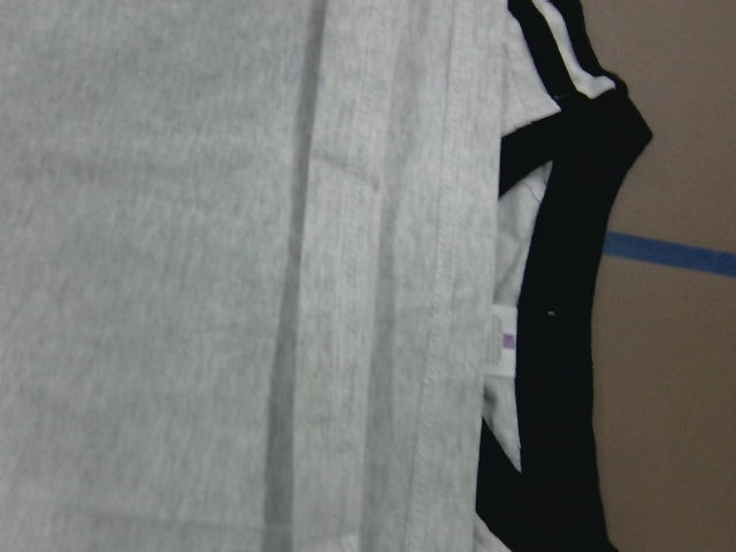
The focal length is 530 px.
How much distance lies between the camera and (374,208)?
0.658 ft

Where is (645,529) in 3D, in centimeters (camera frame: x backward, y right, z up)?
(-19.1, 10.0, -9.2)

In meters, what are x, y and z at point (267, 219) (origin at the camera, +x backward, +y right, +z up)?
(-0.196, -0.038, 0.020)

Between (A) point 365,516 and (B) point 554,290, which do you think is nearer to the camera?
(A) point 365,516

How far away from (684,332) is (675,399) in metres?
0.026

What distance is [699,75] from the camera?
23.1 centimetres

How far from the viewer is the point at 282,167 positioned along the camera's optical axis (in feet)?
0.657

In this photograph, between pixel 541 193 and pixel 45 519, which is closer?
pixel 45 519

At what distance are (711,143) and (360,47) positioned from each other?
6.02 inches

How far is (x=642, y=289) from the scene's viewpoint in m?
0.208

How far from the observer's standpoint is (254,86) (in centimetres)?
20.6

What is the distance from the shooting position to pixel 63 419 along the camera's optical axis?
177mm

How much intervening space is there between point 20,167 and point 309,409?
13.5cm

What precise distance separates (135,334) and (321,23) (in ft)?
0.458

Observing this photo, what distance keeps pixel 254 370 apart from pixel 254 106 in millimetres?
100

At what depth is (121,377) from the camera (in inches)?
7.14

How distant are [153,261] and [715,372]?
21.6 centimetres

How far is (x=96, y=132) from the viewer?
0.195 m

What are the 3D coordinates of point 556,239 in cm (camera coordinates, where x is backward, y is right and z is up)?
(-20.8, 7.3, 1.3)

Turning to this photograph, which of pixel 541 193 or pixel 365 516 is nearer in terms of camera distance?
pixel 365 516

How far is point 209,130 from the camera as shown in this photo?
20.0 cm
